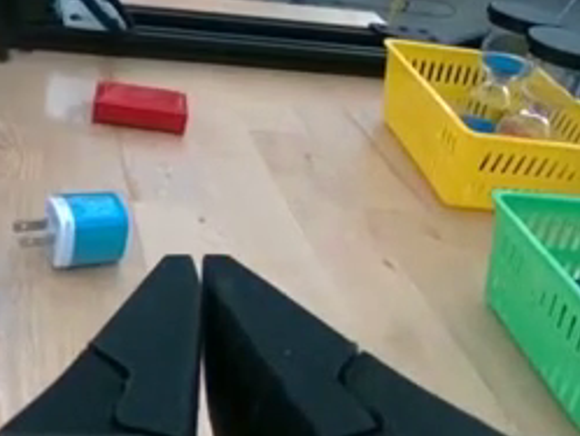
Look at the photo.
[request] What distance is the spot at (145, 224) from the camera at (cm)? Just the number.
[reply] 39.6
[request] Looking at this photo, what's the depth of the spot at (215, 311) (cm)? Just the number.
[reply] 8.9
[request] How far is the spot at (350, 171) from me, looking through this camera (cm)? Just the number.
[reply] 50.6
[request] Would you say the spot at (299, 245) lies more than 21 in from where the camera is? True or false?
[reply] False.
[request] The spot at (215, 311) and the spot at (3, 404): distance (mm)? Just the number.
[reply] 217
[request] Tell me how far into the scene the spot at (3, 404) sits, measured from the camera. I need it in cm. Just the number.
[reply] 27.4
